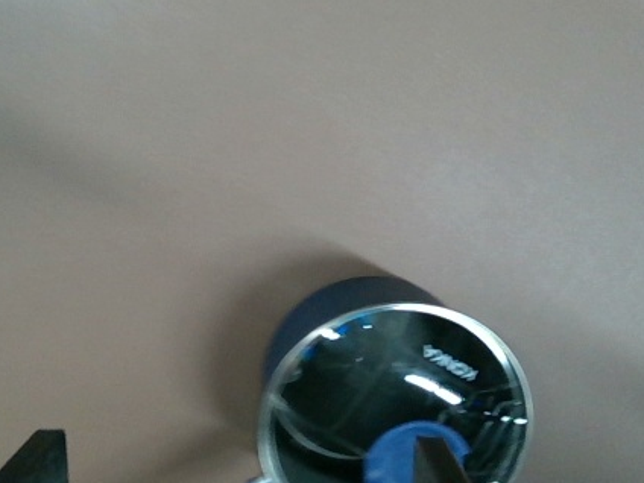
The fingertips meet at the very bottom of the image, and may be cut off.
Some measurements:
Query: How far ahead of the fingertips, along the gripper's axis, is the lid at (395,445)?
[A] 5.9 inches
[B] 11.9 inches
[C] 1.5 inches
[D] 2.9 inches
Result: [A]
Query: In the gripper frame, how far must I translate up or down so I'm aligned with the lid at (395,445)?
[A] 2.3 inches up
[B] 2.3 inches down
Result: [B]
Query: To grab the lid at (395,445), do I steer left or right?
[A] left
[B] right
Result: [B]
